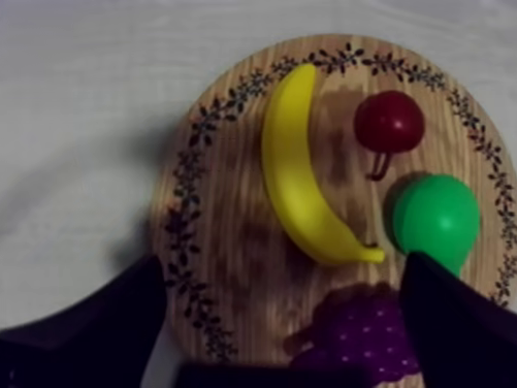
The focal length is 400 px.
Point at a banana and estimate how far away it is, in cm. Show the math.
Location: (318, 230)
Edge pixels: (275, 87), (341, 264)
Span in the image = √((341 − 275)² + (264 − 87)²) = 189 px
True span ≈ 12.6 cm
Depth = focal length × true span / span in the image = 400 × 12.6 / 189 = 26.7 cm
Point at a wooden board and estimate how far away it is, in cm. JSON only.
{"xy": [248, 286], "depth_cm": 26.4}
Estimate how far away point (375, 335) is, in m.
0.236
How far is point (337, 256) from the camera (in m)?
0.262
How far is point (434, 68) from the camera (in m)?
0.317
